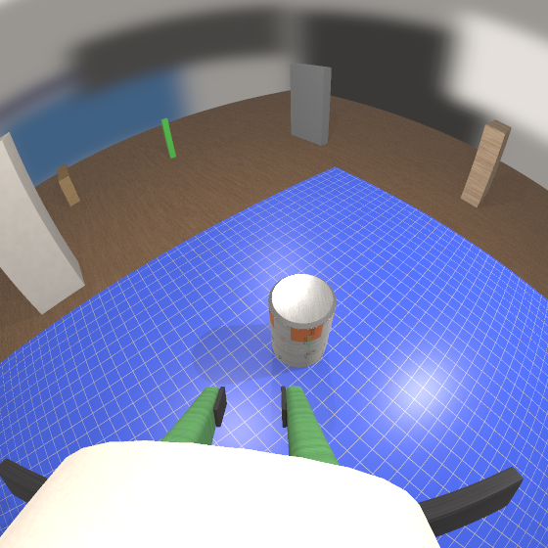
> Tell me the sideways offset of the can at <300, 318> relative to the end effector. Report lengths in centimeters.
right 3.4 cm
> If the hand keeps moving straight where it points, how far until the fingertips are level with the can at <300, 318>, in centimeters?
18.1 cm
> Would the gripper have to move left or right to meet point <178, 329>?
left
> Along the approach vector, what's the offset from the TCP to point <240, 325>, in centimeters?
30.0 cm
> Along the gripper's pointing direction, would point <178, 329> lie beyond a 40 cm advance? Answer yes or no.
no
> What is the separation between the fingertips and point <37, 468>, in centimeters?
43.5 cm
